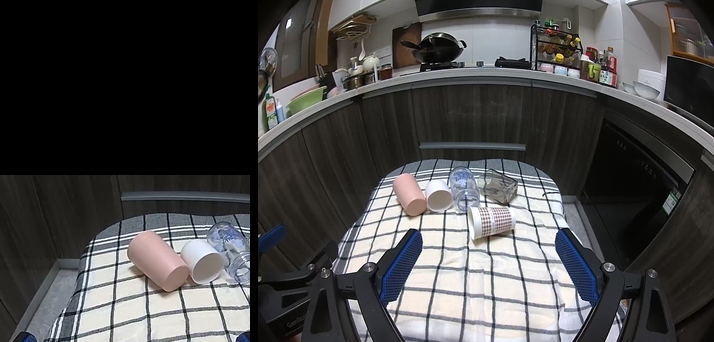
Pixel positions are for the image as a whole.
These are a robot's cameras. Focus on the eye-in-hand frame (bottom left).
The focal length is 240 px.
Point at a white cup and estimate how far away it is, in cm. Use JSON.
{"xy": [201, 261], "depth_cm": 40.0}
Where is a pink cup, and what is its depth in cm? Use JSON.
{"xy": [158, 260], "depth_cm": 40.8}
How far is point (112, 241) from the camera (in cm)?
56.9
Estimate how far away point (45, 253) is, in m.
1.083
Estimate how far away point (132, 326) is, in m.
0.372
